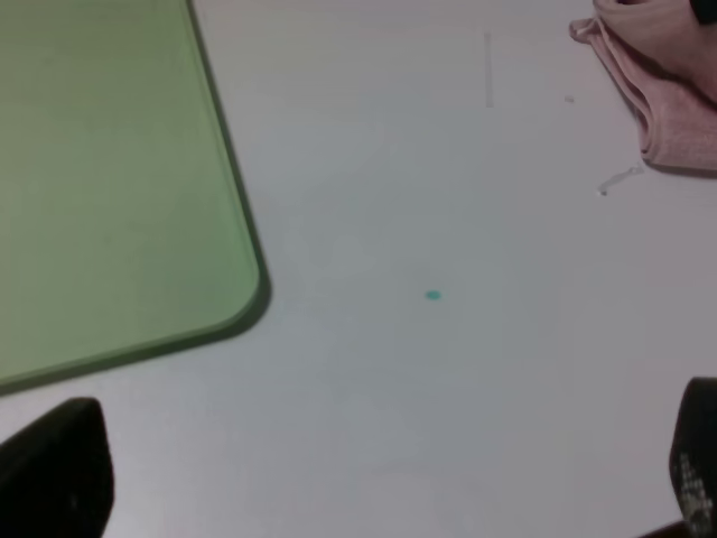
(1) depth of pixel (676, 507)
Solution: About 35.5 centimetres.
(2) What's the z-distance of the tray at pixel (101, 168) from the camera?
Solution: About 47.1 centimetres.
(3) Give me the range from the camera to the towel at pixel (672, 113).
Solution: About 45.6 centimetres.
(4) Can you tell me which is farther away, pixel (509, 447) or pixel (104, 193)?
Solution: Pixel (104, 193).
